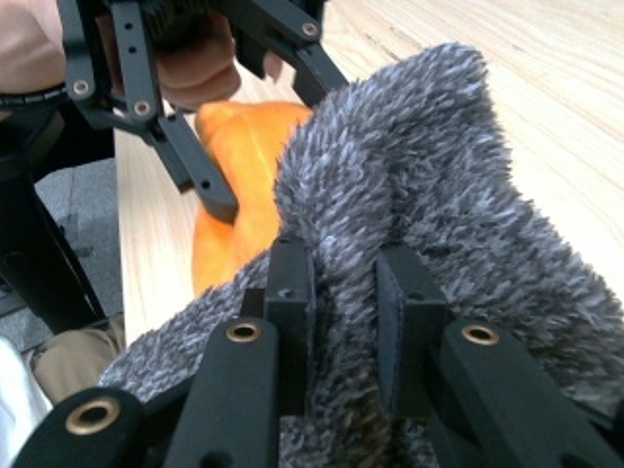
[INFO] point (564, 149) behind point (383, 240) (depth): 17.7 centimeters
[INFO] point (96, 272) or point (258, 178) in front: point (258, 178)
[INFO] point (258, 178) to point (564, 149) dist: 22.7 centimeters
